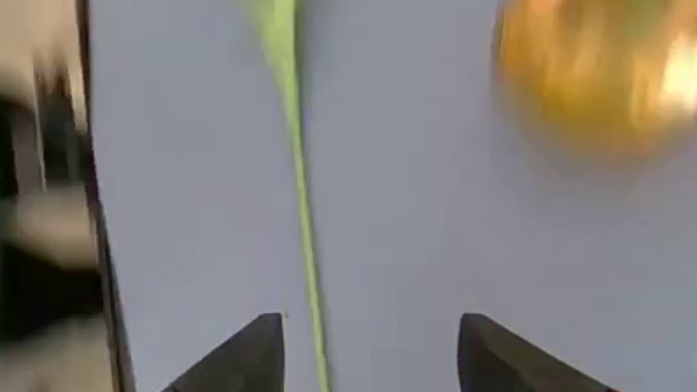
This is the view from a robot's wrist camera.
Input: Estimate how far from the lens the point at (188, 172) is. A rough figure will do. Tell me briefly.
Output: Around 0.34 meters.
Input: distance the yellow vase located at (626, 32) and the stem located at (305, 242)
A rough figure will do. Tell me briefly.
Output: Just about 0.19 meters.
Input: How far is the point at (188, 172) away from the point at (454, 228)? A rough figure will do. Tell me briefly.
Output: ~0.17 meters
